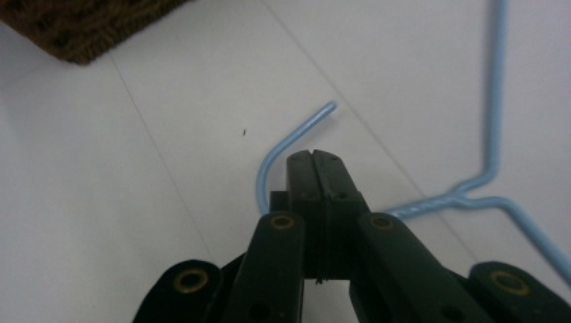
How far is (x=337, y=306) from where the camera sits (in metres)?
0.12

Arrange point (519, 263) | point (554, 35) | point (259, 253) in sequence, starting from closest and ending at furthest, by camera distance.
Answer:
point (259, 253) < point (519, 263) < point (554, 35)

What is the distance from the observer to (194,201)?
13.8 cm

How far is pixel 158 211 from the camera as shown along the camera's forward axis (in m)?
0.14

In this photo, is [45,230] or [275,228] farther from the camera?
[45,230]

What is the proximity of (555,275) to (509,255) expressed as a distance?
16mm

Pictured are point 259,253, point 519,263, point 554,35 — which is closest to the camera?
point 259,253

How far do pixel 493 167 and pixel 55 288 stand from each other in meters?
0.20

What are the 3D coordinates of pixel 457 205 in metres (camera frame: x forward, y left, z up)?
(0.122, -0.072, -0.019)

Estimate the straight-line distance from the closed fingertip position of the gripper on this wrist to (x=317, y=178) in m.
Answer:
0.03

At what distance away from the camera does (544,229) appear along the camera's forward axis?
11.7 cm

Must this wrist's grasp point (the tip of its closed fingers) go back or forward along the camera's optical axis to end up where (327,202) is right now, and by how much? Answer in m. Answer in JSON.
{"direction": "back", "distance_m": 0.037}

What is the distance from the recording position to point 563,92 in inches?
5.21

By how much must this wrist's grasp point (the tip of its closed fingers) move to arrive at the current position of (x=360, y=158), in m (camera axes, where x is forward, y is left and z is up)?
(0.022, -0.026, 0.008)

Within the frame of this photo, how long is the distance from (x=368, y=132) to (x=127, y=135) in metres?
0.12

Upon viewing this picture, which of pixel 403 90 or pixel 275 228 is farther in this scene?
pixel 403 90

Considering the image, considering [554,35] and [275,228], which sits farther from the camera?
[554,35]

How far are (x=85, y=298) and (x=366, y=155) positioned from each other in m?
0.14

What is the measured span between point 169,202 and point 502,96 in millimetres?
164

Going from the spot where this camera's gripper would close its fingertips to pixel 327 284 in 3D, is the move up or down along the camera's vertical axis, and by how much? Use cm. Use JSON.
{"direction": "down", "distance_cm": 4.4}

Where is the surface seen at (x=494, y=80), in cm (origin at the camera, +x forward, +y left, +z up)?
(13.8, -9.9, 3.8)

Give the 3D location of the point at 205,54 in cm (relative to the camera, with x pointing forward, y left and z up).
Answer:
(16.2, 4.4, 5.9)

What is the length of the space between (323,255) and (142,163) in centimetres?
11.1

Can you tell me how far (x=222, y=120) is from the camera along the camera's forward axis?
14.9 centimetres

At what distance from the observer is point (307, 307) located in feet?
0.39

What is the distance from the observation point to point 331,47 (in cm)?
15.4

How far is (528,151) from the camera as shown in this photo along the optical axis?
126 millimetres
